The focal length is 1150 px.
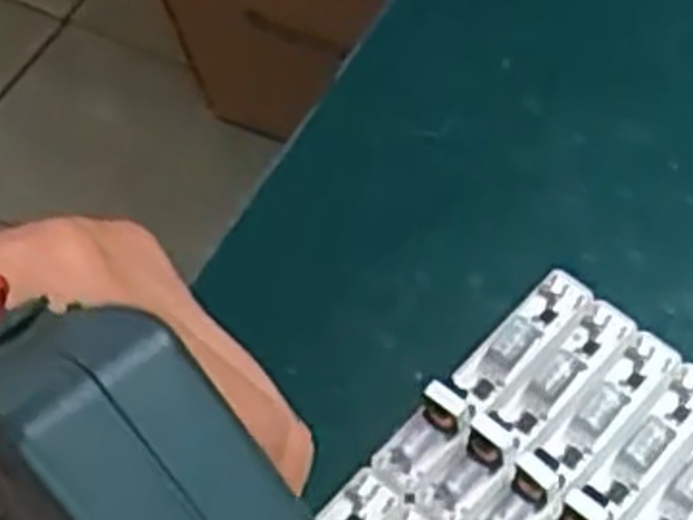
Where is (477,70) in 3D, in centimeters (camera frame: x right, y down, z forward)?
(4.1, -5.9, 35.8)

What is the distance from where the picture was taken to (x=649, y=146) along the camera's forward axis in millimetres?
333

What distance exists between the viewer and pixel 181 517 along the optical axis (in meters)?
0.160

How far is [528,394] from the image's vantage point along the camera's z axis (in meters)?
0.297

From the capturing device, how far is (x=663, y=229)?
12.43 inches

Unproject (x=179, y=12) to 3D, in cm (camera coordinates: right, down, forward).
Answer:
(-15.8, -24.1, 118.1)

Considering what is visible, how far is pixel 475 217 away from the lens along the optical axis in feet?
1.092

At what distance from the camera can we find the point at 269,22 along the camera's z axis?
1100 millimetres

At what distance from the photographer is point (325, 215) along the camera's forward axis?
0.340m

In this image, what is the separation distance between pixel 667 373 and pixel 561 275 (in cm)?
4.0

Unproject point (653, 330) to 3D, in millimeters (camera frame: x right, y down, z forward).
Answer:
(82, 19, 300)

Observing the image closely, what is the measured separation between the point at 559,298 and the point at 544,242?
0.062 feet

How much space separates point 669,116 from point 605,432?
0.106 meters

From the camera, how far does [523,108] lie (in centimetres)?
34.9

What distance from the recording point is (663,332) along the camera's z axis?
0.982ft

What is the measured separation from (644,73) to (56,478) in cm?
24.7
